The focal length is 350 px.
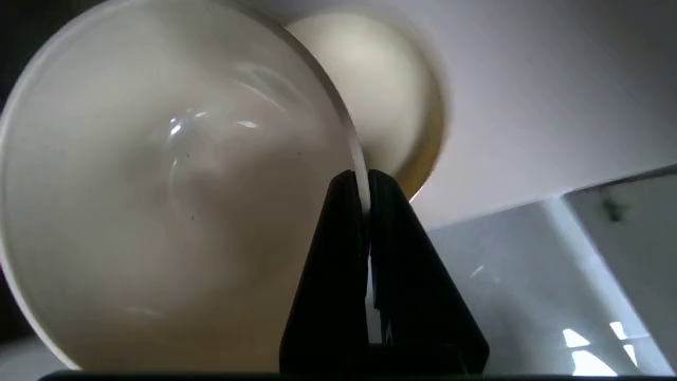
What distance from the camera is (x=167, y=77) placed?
0.510ft

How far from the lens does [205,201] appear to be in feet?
0.572

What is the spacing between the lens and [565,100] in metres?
0.183

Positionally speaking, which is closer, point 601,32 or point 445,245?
point 601,32

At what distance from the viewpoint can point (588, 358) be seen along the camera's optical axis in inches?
20.67

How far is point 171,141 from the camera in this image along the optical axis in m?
0.172

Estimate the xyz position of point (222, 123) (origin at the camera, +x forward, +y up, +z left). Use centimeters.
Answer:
(16.9, 3.2, 5.6)

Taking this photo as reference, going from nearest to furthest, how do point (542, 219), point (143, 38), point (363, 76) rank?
1. point (143, 38)
2. point (363, 76)
3. point (542, 219)

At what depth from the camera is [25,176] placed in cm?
14.4

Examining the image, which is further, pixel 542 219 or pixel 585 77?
pixel 542 219

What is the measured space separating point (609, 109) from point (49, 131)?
0.264 m

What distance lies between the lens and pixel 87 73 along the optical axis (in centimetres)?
14.4

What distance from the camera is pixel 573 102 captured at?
0.182 metres

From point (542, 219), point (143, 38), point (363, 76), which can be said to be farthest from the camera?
point (542, 219)

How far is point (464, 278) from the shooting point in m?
0.562

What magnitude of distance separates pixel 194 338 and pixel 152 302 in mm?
26

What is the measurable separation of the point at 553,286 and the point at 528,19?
0.473 metres

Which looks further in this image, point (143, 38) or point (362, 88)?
point (362, 88)

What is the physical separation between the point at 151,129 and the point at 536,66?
204mm

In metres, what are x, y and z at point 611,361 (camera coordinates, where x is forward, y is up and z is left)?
(0.518, -0.259, -0.413)

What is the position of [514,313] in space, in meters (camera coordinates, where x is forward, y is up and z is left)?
(0.545, -0.197, -0.281)

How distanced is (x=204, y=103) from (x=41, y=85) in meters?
0.062

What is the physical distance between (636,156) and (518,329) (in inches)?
18.29
